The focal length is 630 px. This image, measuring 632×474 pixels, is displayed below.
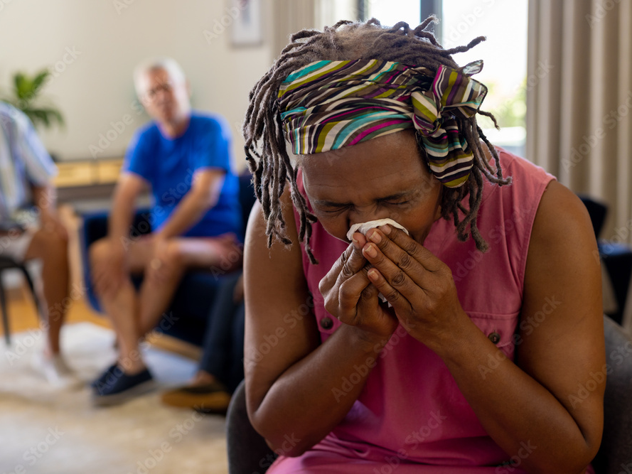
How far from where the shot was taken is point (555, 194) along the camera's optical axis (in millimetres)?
851

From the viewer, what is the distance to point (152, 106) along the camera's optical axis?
2.99m

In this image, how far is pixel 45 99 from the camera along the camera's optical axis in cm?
453

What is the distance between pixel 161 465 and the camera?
6.73ft

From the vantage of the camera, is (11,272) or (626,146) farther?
(11,272)

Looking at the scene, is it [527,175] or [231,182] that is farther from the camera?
[231,182]

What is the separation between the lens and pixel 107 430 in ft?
7.66

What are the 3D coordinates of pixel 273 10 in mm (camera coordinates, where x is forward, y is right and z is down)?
(4422, -297, -1581)

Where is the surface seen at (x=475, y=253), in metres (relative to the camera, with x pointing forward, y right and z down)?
(0.89, 0.22, 0.02)

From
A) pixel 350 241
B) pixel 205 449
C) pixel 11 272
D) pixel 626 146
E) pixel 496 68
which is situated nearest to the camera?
pixel 350 241

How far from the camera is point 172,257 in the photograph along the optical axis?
269cm

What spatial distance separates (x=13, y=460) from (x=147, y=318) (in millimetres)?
788

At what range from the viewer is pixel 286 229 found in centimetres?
94

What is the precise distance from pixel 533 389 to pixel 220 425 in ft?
5.71

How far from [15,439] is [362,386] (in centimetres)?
189

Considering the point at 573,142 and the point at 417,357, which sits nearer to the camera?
the point at 417,357

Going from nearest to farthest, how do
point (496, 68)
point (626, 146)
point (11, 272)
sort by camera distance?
1. point (626, 146)
2. point (496, 68)
3. point (11, 272)

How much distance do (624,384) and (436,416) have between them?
27cm

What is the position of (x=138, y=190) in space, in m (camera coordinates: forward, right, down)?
(3.03, -0.85, -0.22)

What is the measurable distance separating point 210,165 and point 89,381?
1.12 meters

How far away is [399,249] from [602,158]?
2456 millimetres

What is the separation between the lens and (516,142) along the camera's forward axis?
3797 millimetres

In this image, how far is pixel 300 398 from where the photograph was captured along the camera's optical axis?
88 cm
